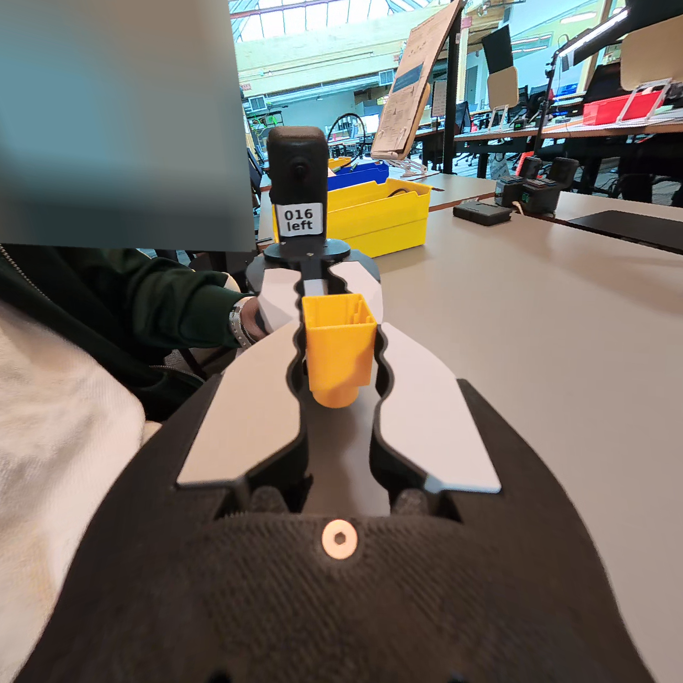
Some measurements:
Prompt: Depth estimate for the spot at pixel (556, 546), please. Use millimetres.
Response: 54 mm.

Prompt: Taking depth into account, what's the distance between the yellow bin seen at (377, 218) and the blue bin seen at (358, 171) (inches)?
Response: 15.7 in.

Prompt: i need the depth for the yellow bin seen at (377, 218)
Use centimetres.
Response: 50.5 cm.

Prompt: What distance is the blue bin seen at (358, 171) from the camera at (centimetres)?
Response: 80.8 cm.

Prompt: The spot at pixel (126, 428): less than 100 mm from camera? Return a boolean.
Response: False

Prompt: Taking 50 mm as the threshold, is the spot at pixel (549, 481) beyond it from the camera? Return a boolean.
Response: True

